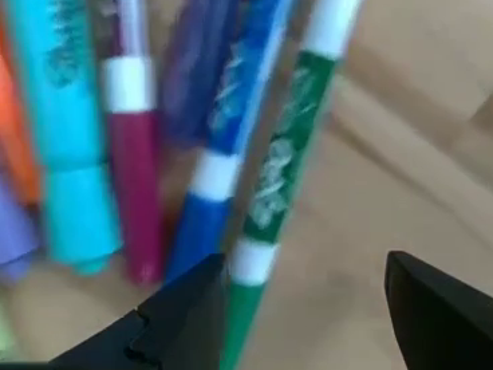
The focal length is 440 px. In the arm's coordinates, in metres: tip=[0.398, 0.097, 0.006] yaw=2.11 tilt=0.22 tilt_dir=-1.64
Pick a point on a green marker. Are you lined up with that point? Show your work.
Green marker: at (276, 181)
Spot straight below the gripper: (316, 251)
Gap right in the picture ~ -0.010 m
Gap up in the picture ~ 0.021 m
Picture right, in the arm's axes = (cos(yaw), sin(yaw)) = (cos(2.11), sin(2.11)) = (-0.513, 0.858)
Picture up, in the arm's axes = (-sin(yaw), cos(yaw)) = (-0.858, -0.513)
Move = gap right * picture right + gap up * picture up = -0.010 * (-0.513, 0.858) + 0.021 * (-0.858, -0.513) = (-0.013, -0.019) m
Goal = tip + move = (0.398, 0.097) + (-0.013, -0.019) = (0.385, 0.078) m
Distance to move = sqrt((-0.013)**2 + (-0.019)**2) = 0.023 m
Lined up (within 0.02 m)? 0.023 >= 0.02, so no
